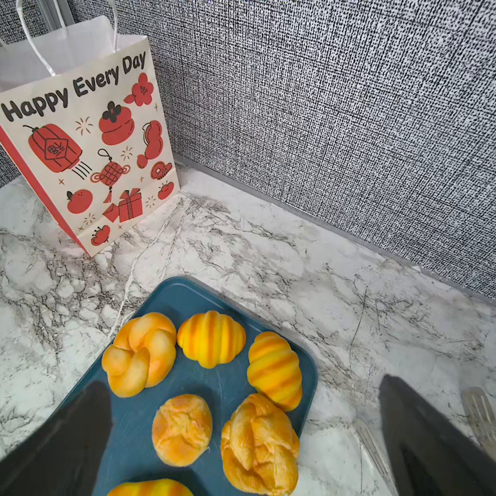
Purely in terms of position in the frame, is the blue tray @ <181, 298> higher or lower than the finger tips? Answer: In the frame, the blue tray @ <181, 298> appears higher than the finger tips.
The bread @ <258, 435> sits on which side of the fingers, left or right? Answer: Looks like right.
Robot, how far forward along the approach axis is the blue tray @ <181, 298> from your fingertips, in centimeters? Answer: Something like 29.2 cm.
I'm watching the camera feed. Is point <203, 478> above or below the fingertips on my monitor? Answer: In the picture, point <203, 478> is below the fingertips.
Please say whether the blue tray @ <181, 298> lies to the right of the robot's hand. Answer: no
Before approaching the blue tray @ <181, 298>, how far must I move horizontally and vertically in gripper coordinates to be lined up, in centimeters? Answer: Go 10.3 cm to the left and 18.5 cm down.
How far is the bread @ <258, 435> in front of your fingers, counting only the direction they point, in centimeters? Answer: The bread @ <258, 435> is 11.9 cm ahead.
